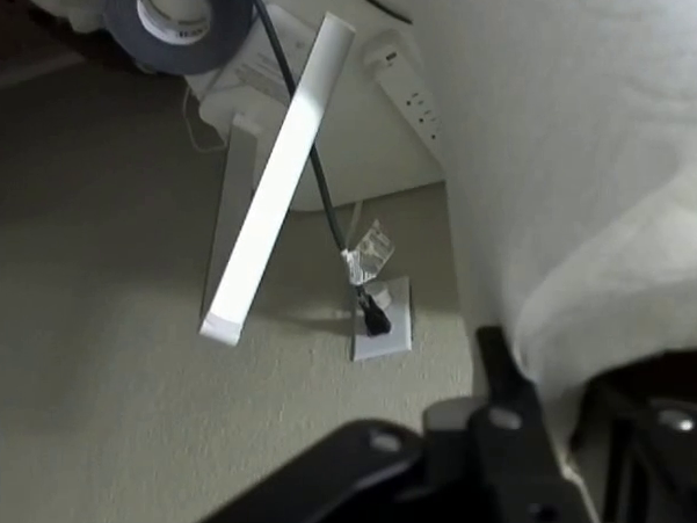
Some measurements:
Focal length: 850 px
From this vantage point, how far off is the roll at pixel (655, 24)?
It's 134 mm away.
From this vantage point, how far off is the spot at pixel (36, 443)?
It's 1065 mm away.
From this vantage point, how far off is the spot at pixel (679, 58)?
It's 128 mm away.
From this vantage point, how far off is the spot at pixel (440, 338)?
It's 947 mm away.
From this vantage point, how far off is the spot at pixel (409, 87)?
It's 986 mm away.
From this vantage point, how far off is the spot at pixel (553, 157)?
It's 134 mm away.
